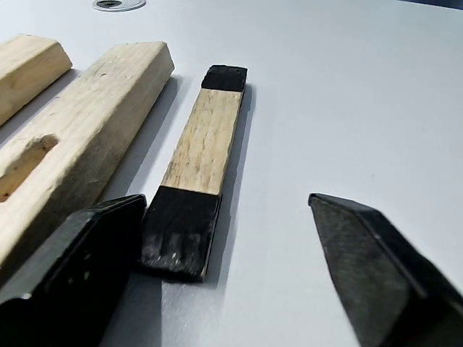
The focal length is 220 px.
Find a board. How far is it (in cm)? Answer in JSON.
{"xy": [58, 163], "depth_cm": 8.8}
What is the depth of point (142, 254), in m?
0.08
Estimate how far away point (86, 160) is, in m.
0.09
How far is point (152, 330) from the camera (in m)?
0.08
